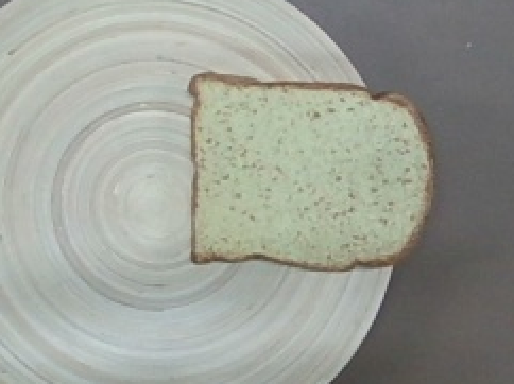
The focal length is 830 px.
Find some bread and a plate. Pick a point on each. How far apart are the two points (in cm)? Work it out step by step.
Bread: at (315, 175), depth ≈ 47.7 cm
Plate: at (45, 177), depth ≈ 51.5 cm
Offset across the image ≈ 16.5 cm
Depth offset = 51.5 - 47.7 = 3.8 cm
Total distance = √(offset across the image² + depth offset²) = √(16.5² + 3.8²) = 16.9 cm
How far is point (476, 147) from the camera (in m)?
0.523
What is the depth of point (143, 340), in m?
0.524
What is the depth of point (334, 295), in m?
0.505
